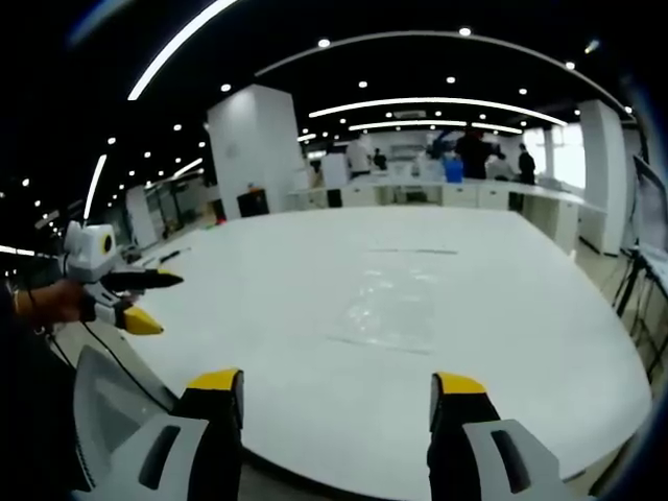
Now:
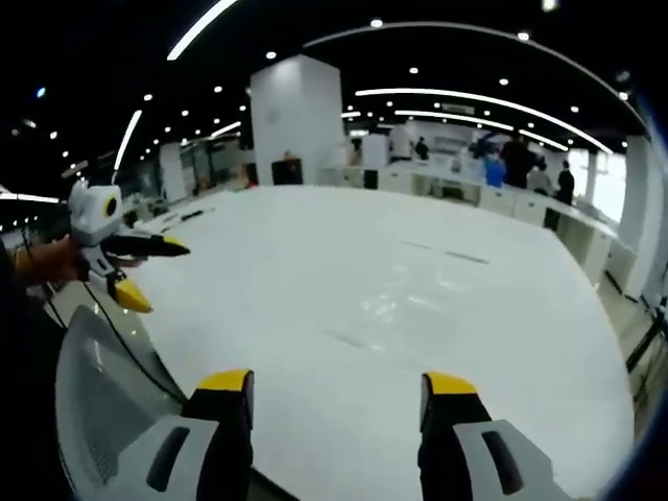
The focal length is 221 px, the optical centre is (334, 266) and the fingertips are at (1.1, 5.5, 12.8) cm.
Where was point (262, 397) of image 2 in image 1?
[253, 403]
